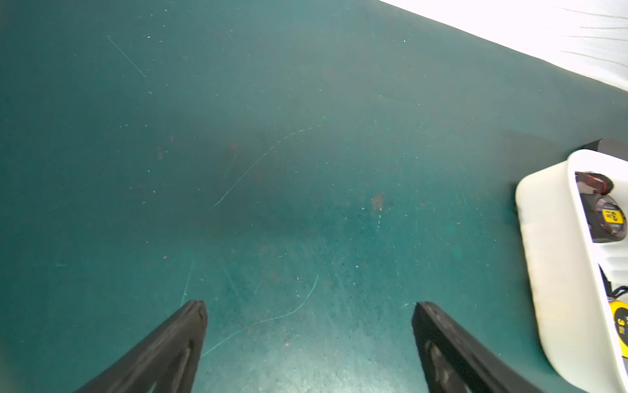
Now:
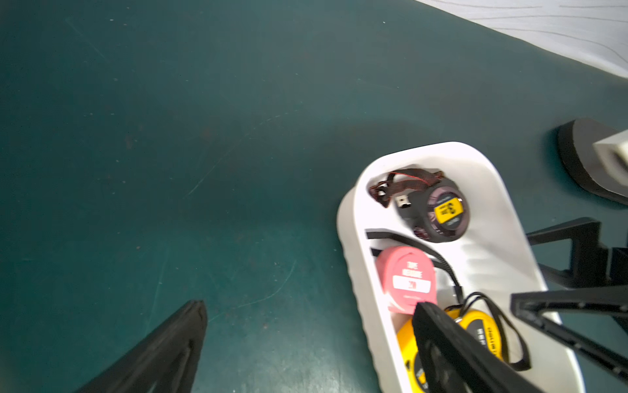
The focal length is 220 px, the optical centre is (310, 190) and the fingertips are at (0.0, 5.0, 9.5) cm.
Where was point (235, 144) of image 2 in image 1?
[261, 157]
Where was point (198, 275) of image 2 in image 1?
[222, 288]
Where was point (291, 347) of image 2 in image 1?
[313, 366]
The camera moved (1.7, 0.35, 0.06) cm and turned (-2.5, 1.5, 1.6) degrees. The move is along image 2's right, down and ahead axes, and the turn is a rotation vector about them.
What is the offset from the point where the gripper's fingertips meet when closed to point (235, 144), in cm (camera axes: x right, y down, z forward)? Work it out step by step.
Match in image 1: (261, 157)
Lens distortion: small
Without the rotation = (261, 157) rotated by (2.5, -1.5, -1.6) degrees = (253, 148)
Disparity in x = 253 - 235 = 18 px
Pixels from centre = 253 - 310 = -57 px
Depth = (focal length · move right - pixels from centre · move ahead) / disparity = (220 · 1.7 - (-57) · 0.06) / 18 = (374 - (-3.42)) / 18 = 377.42 / 18 = 21.0 cm
Right of the camera ≈ -7.2 cm
Down from the camera ≈ -4.0 cm
From the fingertips = (right, down, depth) - fingertips = (-7.2, -4.0, 21.0) - (0.0, 5.0, 9.5) = (-7.2, -9.0, 11.5) cm
Between the fingers? no
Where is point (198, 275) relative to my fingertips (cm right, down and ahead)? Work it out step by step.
Match in image 1: (222, 288)
Lens distortion: small
Without the rotation = (222, 288) rotated by (2.5, -1.5, -1.6) degrees = (220, 280)
Disparity in x = 220 - 198 = 22 px
Pixels from centre = 220 - 310 = -90 px
Depth = (focal length · move right - pixels from centre · move ahead) / disparity = (220 · 1.7 - (-90) · 0.06) / 22 = (374 - (-5.4)) / 22 = 379.4 / 22 = 17.2 cm
Right of the camera ≈ -8.8 cm
Down from the camera ≈ 6.3 cm
From the fingertips = (right, down, depth) - fingertips = (-8.8, 6.3, 17.2) - (0.0, 5.0, 9.5) = (-8.8, 1.3, 7.7) cm
Between the fingers? no
